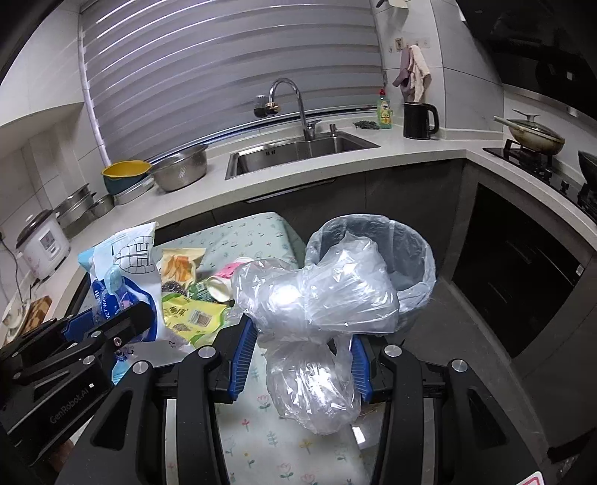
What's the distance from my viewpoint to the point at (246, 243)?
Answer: 52.1cm.
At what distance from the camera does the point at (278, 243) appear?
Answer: 49.9cm.
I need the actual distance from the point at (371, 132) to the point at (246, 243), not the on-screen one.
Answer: It comes to 86.4cm.
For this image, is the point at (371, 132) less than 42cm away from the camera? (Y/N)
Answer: N
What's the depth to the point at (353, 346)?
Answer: Maybe 8.8cm.
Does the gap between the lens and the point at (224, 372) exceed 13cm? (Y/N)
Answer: N
